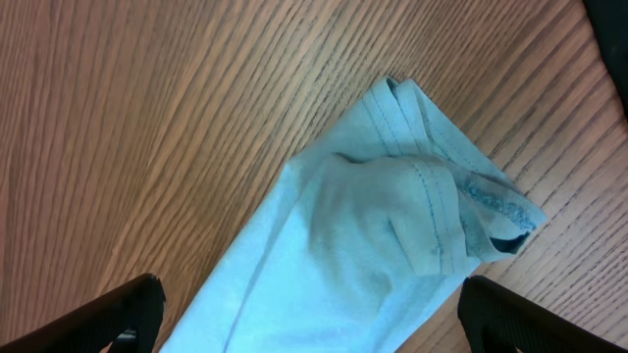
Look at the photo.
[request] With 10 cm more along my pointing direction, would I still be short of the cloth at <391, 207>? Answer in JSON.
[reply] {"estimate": false}
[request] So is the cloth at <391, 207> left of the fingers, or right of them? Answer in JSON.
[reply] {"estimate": "right"}
